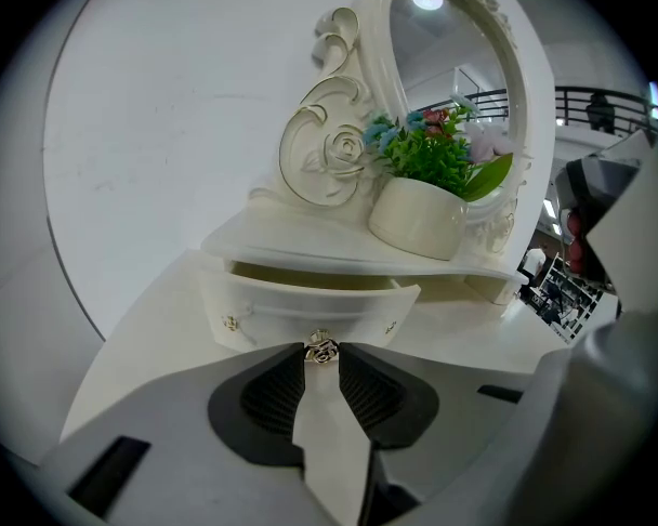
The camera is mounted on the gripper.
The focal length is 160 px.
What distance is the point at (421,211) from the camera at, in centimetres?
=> 15.8
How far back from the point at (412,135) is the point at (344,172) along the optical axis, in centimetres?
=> 5.0
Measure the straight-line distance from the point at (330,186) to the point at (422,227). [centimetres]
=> 12.8
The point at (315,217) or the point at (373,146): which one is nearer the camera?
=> point at (373,146)
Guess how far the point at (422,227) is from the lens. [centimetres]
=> 16.2
